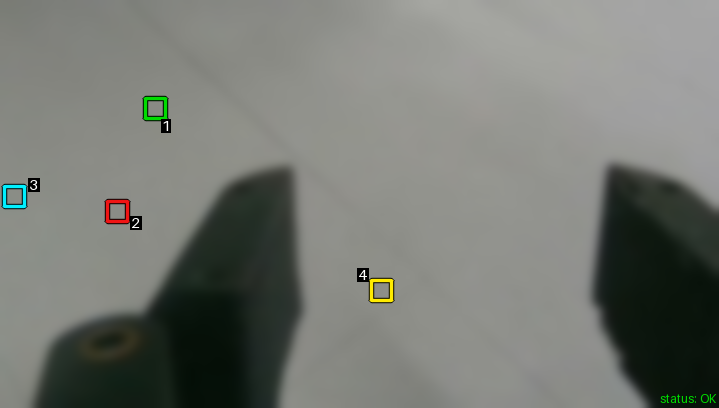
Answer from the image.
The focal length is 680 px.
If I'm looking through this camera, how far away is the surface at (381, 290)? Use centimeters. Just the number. 17.5
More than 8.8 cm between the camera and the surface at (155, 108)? yes
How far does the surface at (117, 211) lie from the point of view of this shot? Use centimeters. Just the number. 19.6
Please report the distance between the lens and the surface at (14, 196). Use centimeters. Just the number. 20.2
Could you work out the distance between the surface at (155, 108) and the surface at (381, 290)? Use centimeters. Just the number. 9.9
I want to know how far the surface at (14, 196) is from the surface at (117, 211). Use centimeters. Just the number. 3.3
